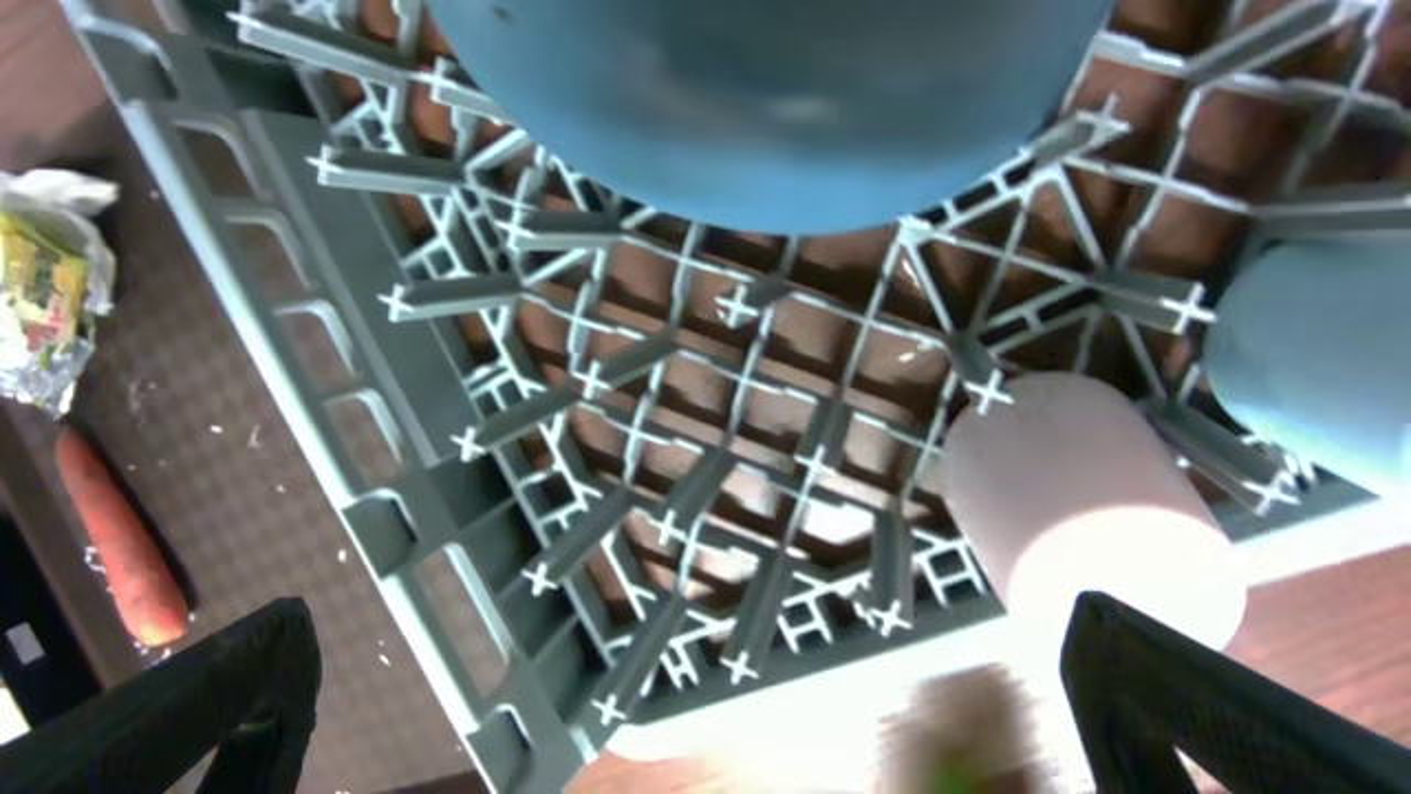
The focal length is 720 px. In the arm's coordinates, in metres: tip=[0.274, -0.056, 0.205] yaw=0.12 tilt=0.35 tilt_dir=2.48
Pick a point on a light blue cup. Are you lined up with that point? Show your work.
Light blue cup: at (785, 117)
Where the gripper would land: (829, 390)
Offset right in the picture ≈ -0.001 m
Offset up in the picture ≈ 0.082 m
Picture right, in the arm's axes = (cos(yaw), sin(yaw)) = (cos(0.12), sin(0.12)) = (0.993, 0.120)
Picture up, in the arm's axes = (-sin(yaw), cos(yaw)) = (-0.120, 0.993)
Move = offset right × picture right + offset up × picture up = -0.001 × (0.993, 0.120) + 0.082 × (-0.120, 0.993) = (-0.011, 0.081) m
New position = tip + move = (0.274, -0.056) + (-0.011, 0.081) = (0.263, 0.025) m
Distance to move = √((-0.011)² + 0.081²) = 0.082 m
Lined up (within 0.02 m)? 0.082 ≥ 0.02, so no
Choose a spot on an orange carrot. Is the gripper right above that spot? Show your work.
Orange carrot: at (148, 596)
Where the gripper would land: (829, 390)
Offset right in the picture ≈ -0.376 m
Offset up in the picture ≈ -0.136 m
Picture right, in the arm's axes = (cos(yaw), sin(yaw)) = (cos(0.12), sin(0.12)) = (0.993, 0.120)
Picture up, in the arm's axes = (-sin(yaw), cos(yaw)) = (-0.120, 0.993)
Move = offset right × picture right + offset up × picture up = -0.376 × (0.993, 0.120) + (-0.136) × (-0.120, 0.993) = (-0.357, -0.180) m
New position = tip + move = (0.274, -0.056) + (-0.357, -0.180) = (-0.083, -0.236) m
Distance to move = √((-0.357)² + (-0.180)²) = 0.400 m
Lined up (within 0.02 m)? 0.400 ≥ 0.02, so no
